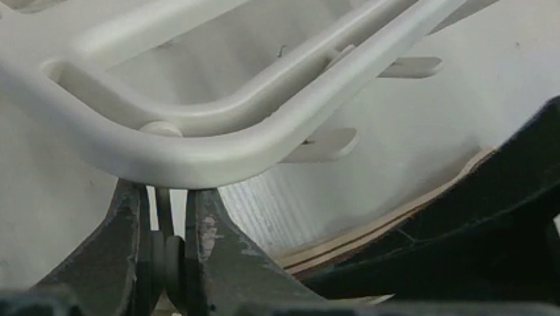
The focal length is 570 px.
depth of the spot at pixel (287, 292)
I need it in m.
0.076 m

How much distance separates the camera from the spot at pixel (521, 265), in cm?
20.3 cm

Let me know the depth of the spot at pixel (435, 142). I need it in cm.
34.4 cm

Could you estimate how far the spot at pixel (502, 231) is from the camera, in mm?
183 mm

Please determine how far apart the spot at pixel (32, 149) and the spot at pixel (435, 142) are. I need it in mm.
228 mm

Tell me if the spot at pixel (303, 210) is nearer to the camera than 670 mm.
Yep

